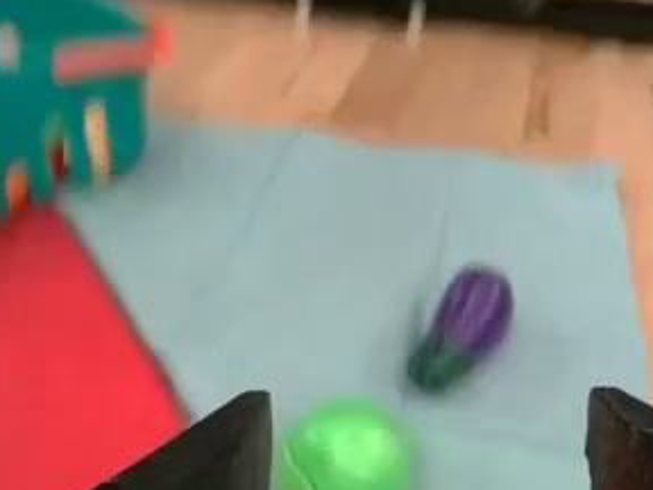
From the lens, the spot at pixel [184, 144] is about 490 mm away.
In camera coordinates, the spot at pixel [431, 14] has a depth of 680 mm.
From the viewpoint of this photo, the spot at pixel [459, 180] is 463 mm away.
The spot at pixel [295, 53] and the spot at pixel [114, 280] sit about 302 mm from each other.
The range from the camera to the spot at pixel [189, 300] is 371 mm.
